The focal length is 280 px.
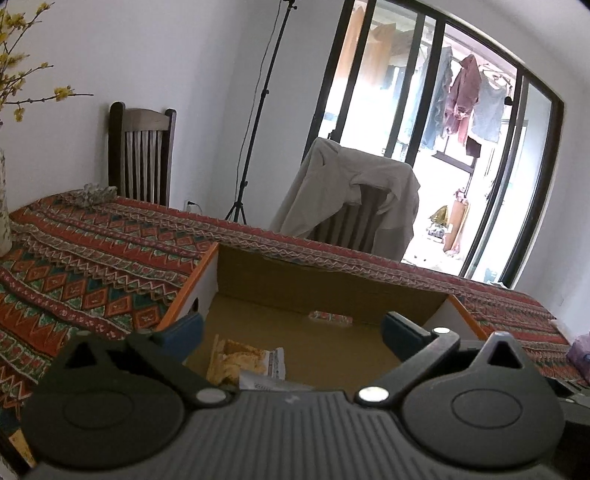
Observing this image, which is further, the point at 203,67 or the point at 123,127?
the point at 203,67

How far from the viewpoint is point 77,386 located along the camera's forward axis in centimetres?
4.7

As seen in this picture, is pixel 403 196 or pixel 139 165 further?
pixel 403 196

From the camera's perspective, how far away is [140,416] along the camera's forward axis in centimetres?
4.5

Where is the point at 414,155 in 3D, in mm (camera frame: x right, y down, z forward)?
(886, -631, 1865)

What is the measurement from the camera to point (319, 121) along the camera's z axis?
5.866 ft

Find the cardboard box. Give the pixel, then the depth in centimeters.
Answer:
[333,292], 34.5 centimeters

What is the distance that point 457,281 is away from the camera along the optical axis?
0.61m

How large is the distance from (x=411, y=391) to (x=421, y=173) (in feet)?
12.45

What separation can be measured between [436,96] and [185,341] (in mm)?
2755

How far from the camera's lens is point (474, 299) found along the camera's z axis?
534 millimetres

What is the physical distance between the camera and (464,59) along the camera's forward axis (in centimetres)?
204.6

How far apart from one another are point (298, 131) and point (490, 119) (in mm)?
2299

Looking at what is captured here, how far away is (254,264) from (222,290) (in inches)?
2.22

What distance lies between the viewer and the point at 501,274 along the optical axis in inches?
88.39

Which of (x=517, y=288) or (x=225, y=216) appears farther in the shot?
(x=517, y=288)

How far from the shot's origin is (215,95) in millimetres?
1413

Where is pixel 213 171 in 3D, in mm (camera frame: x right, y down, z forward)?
(-547, -460, 1776)
